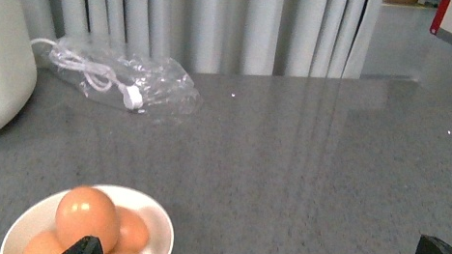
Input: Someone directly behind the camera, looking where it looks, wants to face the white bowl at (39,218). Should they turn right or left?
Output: left
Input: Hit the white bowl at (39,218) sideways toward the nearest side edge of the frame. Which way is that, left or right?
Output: left
